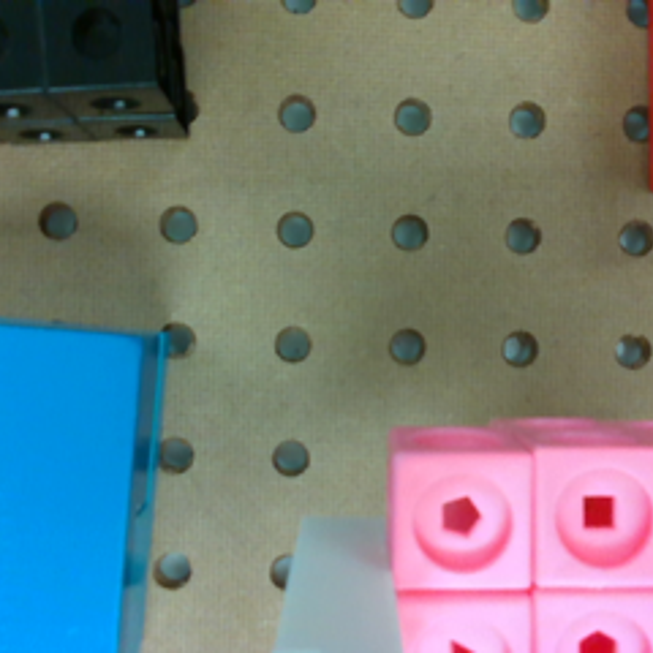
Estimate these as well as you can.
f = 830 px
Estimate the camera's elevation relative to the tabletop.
Approx. 18.5cm.
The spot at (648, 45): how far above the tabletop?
Approx. 0.0cm.
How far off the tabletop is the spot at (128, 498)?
Approx. 2.9cm.
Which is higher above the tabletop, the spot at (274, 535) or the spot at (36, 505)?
The spot at (36, 505).
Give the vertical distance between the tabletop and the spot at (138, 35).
Approx. 3.8cm.
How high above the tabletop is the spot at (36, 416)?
Approx. 3.0cm.
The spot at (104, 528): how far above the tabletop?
Approx. 3.0cm.
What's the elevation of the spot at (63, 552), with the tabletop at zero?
Approx. 3.0cm.
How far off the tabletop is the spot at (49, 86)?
Approx. 3.9cm.
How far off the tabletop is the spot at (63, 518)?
Approx. 3.0cm.
